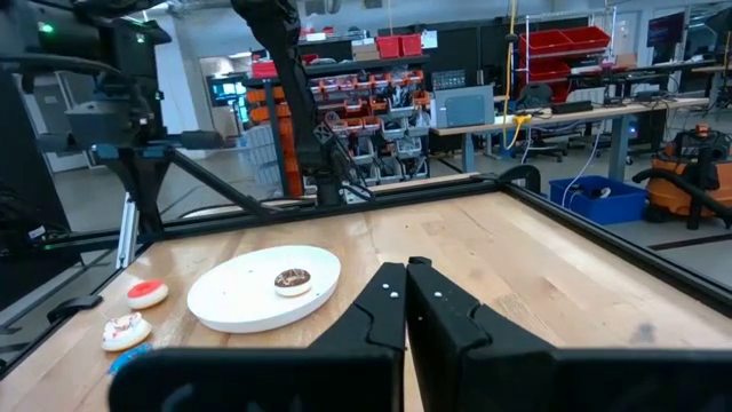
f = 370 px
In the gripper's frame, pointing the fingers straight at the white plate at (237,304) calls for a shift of 17 cm left and 22 cm down.
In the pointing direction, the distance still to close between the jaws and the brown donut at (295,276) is 32 cm.
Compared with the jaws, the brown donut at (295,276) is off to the left.
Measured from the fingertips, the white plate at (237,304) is 40 cm away.
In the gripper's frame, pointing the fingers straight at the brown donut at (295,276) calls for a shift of 10 cm left and 20 cm down.
